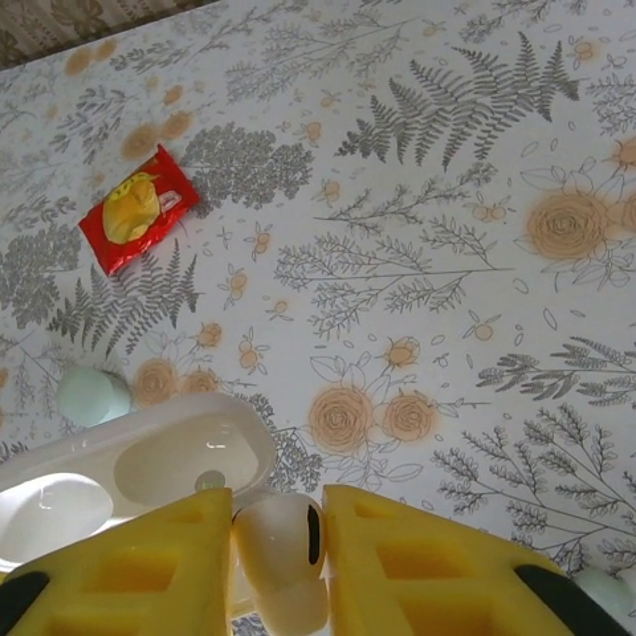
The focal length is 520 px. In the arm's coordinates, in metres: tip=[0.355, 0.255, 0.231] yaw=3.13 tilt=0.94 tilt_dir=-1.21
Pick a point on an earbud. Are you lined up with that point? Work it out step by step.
Earbud: at (272, 550)
Going straight down, the gripper lands at: (279, 514)
Offset right in the image: about 0.000 m
Offset up in the image: about -0.006 m
Image right, in the arm's axes = (cos(yaw), sin(yaw)) = (cos(3.13), sin(3.13)) = (-1.000, 0.012)
Image up, in the arm's axes = (-sin(yaw), cos(yaw)) = (-0.012, -1.000)
Move = offset right * image right + offset up * image up = 0.000 * (-1.000, 0.012) + (-0.006) * (-0.012, -1.000) = (0.000, 0.006) m
New position = tip + move = (0.355, 0.255) + (0.000, 0.006) = (0.355, 0.261) m
Distance to move = sqrt(0.000^2 + 0.006^2) = 0.006 m
Lined up (within 0.02 m)? 0.006 < 0.02, so yes
